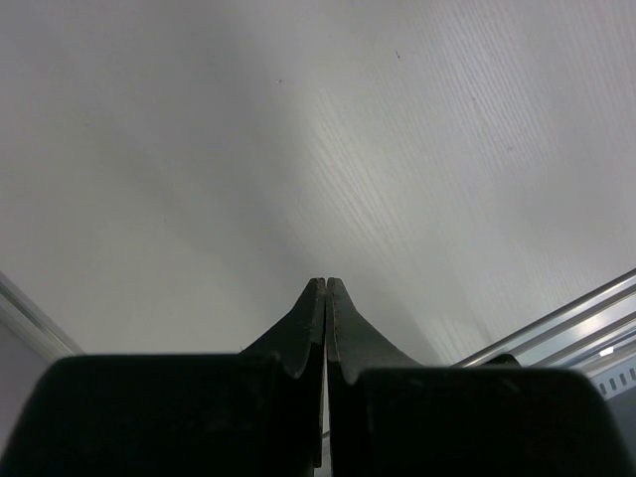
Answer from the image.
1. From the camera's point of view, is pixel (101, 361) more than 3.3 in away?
nope
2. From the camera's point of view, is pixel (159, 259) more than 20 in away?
nope
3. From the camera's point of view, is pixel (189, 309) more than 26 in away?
nope
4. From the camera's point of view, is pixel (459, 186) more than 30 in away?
nope
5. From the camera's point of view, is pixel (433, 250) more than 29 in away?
nope
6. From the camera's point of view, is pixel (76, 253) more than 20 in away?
nope
